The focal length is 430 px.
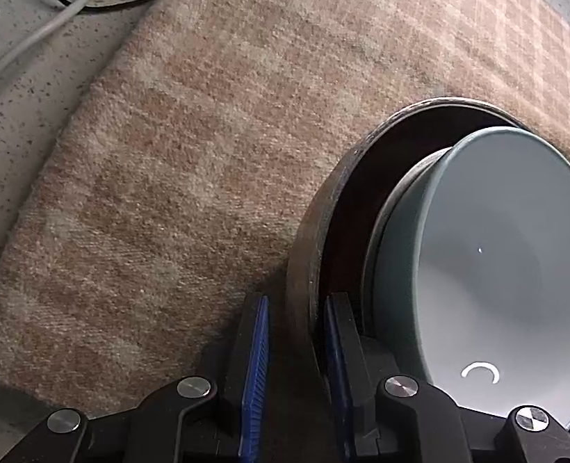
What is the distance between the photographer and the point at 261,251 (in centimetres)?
18.8

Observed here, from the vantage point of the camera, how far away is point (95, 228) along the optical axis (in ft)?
0.539

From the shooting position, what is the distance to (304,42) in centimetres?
21.2

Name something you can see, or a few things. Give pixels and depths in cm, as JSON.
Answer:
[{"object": "pale blue-grey bowl", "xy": [507, 268], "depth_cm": 13.8}, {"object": "checked cloth", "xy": [305, 25], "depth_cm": 21.4}]

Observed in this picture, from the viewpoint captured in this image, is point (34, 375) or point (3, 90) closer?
point (34, 375)

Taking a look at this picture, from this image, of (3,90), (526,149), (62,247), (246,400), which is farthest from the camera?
(3,90)

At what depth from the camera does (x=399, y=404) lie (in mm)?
74

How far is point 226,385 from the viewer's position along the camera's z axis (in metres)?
0.084

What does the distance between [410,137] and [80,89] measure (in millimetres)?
166

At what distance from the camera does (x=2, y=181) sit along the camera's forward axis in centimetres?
17.6

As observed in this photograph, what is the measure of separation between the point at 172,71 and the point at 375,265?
0.134 metres

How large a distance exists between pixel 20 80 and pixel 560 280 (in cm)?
26.8

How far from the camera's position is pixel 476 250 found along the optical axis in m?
0.136

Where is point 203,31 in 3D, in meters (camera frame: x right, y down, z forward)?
(-0.041, -0.098, 0.193)

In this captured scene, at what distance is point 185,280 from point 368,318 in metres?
0.089

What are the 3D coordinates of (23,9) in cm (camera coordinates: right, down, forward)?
(-15.3, -12.4, 18.9)

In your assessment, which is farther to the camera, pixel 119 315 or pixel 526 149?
pixel 119 315

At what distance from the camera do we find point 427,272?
131 mm
